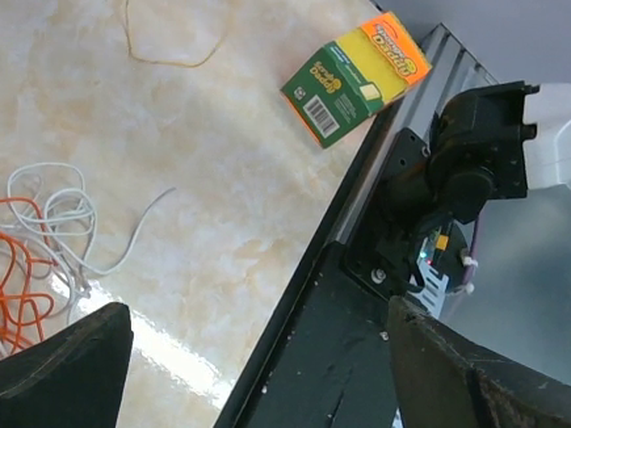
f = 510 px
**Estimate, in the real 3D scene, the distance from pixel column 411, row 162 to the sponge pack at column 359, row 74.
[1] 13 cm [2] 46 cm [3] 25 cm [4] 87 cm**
[1] 13 cm

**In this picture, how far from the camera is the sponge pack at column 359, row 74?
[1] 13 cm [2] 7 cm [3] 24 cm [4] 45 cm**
[4] 45 cm

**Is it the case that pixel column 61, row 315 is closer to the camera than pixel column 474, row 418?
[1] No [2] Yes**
[1] No

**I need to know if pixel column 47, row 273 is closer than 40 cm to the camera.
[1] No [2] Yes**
[2] Yes

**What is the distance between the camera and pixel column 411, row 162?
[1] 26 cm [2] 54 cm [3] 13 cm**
[2] 54 cm

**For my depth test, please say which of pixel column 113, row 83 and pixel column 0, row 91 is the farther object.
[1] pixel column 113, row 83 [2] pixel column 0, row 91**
[1] pixel column 113, row 83

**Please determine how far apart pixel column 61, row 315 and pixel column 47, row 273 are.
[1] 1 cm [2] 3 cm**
[2] 3 cm

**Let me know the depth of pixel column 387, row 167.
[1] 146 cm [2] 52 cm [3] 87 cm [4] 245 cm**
[2] 52 cm

